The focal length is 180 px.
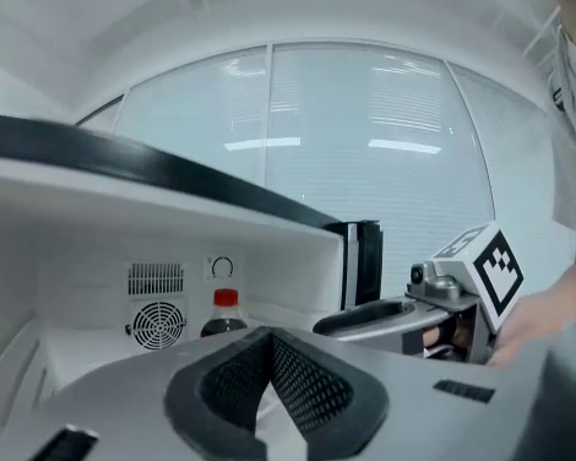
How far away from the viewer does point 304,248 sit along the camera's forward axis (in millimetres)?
286

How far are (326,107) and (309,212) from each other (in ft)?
2.62

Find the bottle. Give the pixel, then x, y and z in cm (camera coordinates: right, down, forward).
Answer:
[226, 313], at (-7.2, 9.8, 19.7)

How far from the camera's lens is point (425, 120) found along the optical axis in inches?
28.32

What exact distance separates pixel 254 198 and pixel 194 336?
29.2 cm

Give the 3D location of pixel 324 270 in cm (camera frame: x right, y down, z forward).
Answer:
(5.4, 5.8, 26.7)

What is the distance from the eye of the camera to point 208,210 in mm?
108

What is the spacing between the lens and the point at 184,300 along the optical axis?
270mm

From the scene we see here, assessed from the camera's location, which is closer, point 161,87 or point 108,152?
point 108,152

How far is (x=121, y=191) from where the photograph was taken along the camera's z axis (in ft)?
0.22

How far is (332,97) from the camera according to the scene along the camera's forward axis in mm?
768

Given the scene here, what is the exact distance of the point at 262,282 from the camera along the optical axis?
0.34 m

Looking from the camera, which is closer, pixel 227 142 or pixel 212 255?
pixel 212 255

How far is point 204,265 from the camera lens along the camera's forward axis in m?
0.31

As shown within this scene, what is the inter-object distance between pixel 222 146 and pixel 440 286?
0.88 m

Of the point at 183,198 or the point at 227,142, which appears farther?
the point at 227,142

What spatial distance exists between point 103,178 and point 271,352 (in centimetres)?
12.8

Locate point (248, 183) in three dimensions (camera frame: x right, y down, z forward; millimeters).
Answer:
(-29, -35, 132)
